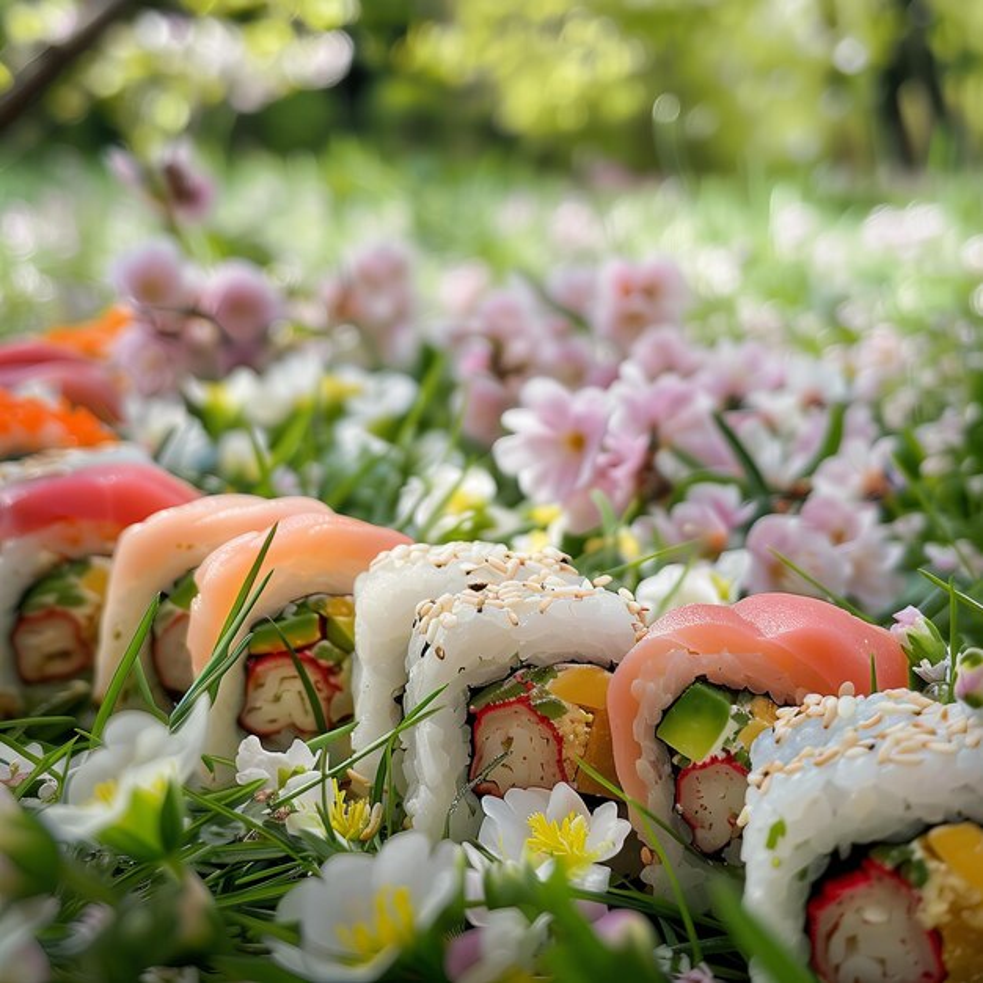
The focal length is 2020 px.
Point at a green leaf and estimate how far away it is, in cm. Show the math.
Location: (124, 668)
Edges: (93, 740), (159, 594)
Size in pixels = √((159 - 93)² + (740 - 594)²) = 160 px
Actual size ≈ 2.6 cm
Depth = focal length · actual size / size in pixels = 2020 · 2.6 / 160 = 32.8 cm
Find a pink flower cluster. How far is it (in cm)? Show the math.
Location: (685, 434)
Edges: (465, 333), (902, 547)
Size in pixels = √((902 - 465)² + (547 - 333)²) = 487 px
Actual size ≈ 11.7 cm
Depth = focal length · actual size / size in pixels = 2020 · 11.7 / 487 = 48.5 cm
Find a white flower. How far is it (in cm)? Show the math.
Location: (127, 774)
Edges: (55, 834), (209, 705)
Size in pixels = √((209 - 55)² + (834 - 705)²) = 201 px
Actual size ≈ 2.8 cm
Depth = focal length · actual size / size in pixels = 2020 · 2.8 / 201 = 28.1 cm
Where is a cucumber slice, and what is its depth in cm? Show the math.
Location: (696, 721)
Edges: (674, 749), (719, 690)
Size in pixels = √((719 - 674)² + (749 - 690)²) = 74 px
Actual size ≈ 1.2 cm
Depth = focal length · actual size / size in pixels = 2020 · 1.2 / 74 = 32.8 cm
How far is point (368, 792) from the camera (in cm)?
33.9
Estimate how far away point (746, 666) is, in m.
0.318
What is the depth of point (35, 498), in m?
0.400
